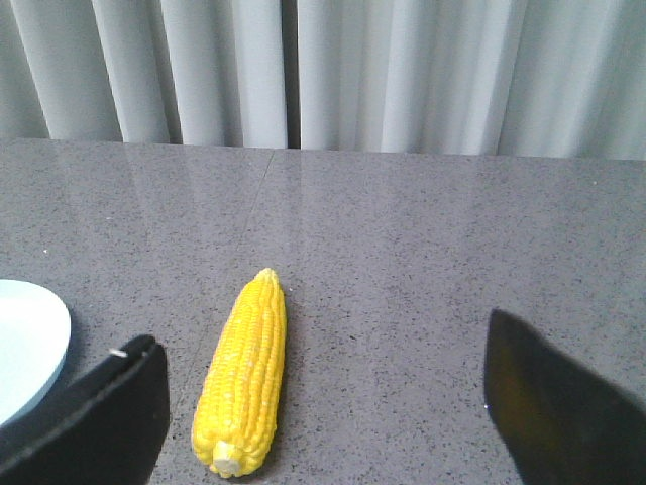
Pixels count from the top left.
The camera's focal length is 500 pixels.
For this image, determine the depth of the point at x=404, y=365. That's 15.3 inches.
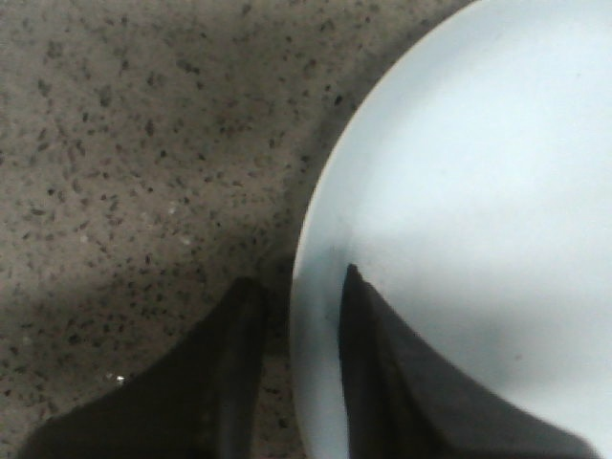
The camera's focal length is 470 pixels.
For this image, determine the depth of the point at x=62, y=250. That's 4.9 inches.
